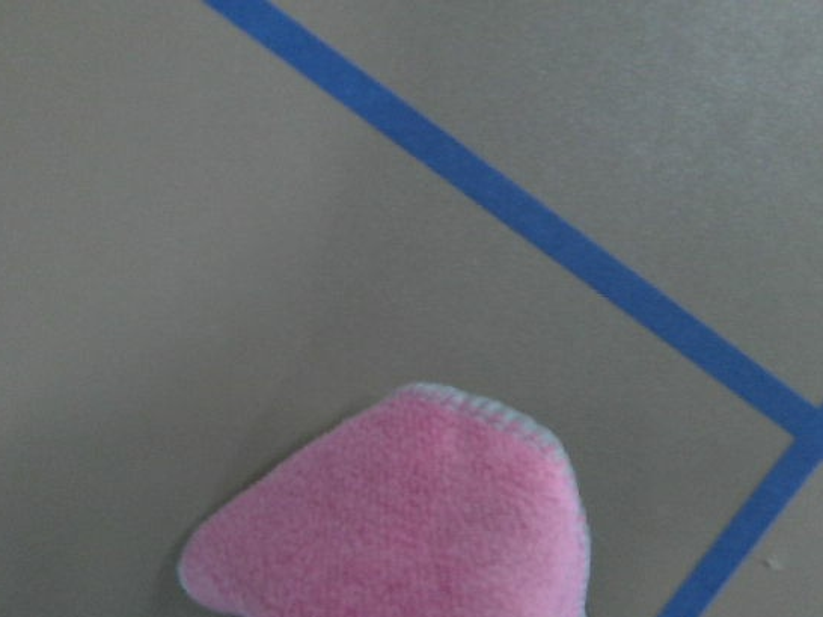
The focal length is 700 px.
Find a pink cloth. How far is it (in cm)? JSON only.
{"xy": [410, 554], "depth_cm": 15.6}
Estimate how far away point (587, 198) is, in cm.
18.3
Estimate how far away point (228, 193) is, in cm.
18.1
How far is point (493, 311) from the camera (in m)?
0.185
